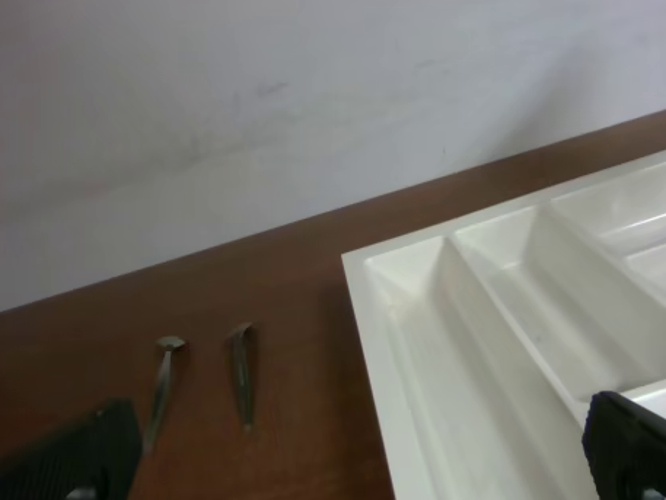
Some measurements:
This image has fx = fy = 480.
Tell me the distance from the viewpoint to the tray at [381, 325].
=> 314 mm or so.
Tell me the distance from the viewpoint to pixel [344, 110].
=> 573 mm or so.
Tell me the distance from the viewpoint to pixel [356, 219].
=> 584 mm or so.
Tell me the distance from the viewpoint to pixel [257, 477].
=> 301 mm or so.
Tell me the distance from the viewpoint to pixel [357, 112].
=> 574 mm or so.
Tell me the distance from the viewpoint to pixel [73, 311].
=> 609 mm or so.
